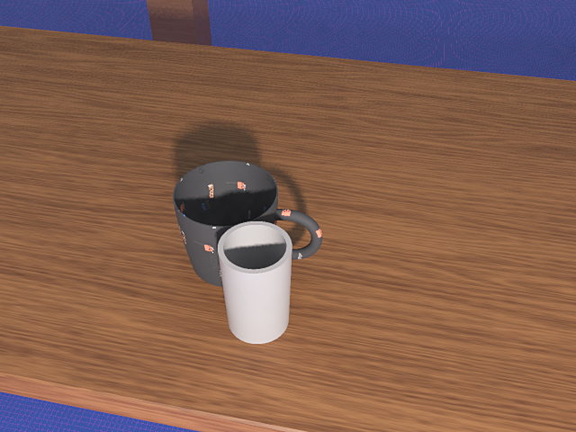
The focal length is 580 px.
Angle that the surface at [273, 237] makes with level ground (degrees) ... 89°
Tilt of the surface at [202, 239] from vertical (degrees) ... 3°
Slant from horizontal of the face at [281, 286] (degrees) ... 88°
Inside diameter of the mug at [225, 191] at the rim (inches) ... 3 inches
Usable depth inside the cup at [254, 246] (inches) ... 3 inches
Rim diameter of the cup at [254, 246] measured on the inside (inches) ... 2 inches
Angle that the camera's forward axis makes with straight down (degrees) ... 48°
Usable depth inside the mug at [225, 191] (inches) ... 3 inches
